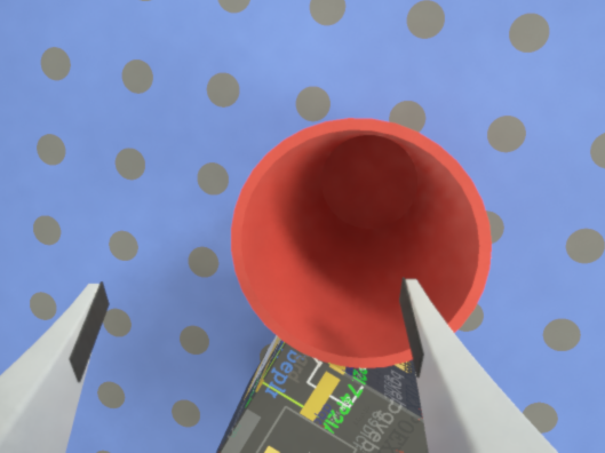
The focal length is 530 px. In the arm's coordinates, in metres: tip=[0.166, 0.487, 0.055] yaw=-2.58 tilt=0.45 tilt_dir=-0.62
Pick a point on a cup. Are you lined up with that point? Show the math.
Cup: at (358, 239)
Going straight down, the gripper lands at: (297, 223)
Error right in the image ~ 0.021 m
Error up in the image ~ -0.015 m
Image right, in the arm's axes = (cos(yaw), sin(yaw)) = (cos(-2.58), sin(-2.58)) = (-0.846, -0.533)
Image up, in the arm's axes = (-sin(yaw), cos(yaw)) = (0.533, -0.846)
Move = error right * image right + error up * image up = 0.021 * (-0.846, -0.533) + (-0.015) * (0.533, -0.846) = (-0.026, 0.001) m
Goal = tip + move = (0.166, 0.487) + (-0.026, 0.001) = (0.140, 0.488) m
Distance to move = sqrt((-0.026)**2 + 0.001**2) = 0.026 m
Lined up (within 0.02 m)? 0.026 >= 0.02, so no
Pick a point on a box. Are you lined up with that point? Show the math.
Box: at (326, 407)
Going straight down, the gripper lands at: (297, 223)
Error right in the image ~ 0.013 m
Error up in the image ~ -0.062 m
Image right, in the arm's axes = (cos(yaw), sin(yaw)) = (cos(-2.58), sin(-2.58)) = (-0.846, -0.533)
Image up, in the arm's axes = (-sin(yaw), cos(yaw)) = (0.533, -0.846)
Move = error right * image right + error up * image up = 0.013 * (-0.846, -0.533) + (-0.062) * (0.533, -0.846) = (-0.044, 0.046) m
Goal = tip + move = (0.166, 0.487) + (-0.044, 0.046) = (0.122, 0.533) m
Distance to move = sqrt((-0.044)**2 + 0.046**2) = 0.064 m
Lined up (within 0.02 m)? 0.064 >= 0.02, so no
